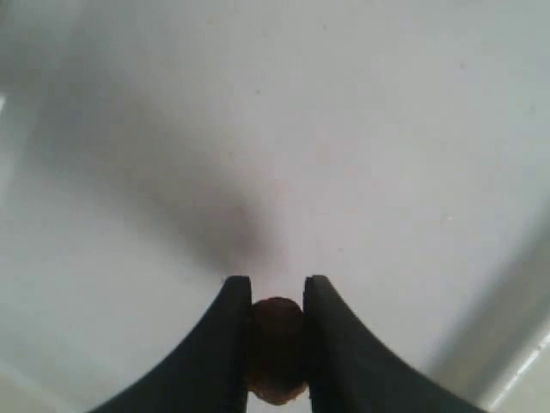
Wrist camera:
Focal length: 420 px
Between pixel (91, 375) and pixel (401, 132), the one closer to the camera is pixel (401, 132).
The distance between the lens and pixel (78, 92) is 0.139m.
From the lens, pixel (269, 200) is about 0.138m away.
The real-world distance between pixel (91, 375) and pixel (269, 200) is approximately 0.097m.
The distance between the lens and pixel (152, 56) is 0.134m.
The camera is separated from pixel (229, 373) by 0.073m.
